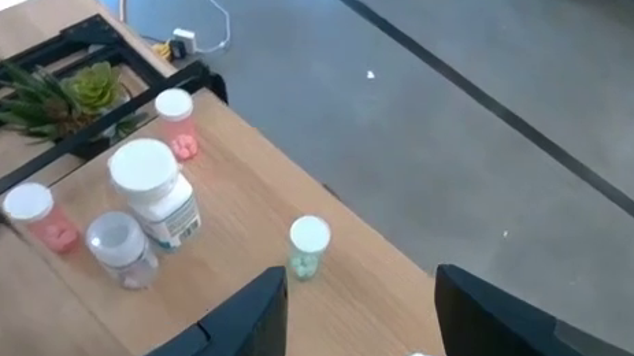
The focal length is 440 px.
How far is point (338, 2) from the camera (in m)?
2.046
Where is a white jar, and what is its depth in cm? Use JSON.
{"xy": [155, 186], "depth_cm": 27.2}
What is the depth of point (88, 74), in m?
0.493
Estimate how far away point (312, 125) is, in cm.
167.4
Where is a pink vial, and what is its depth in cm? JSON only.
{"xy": [30, 207], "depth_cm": 27.7}
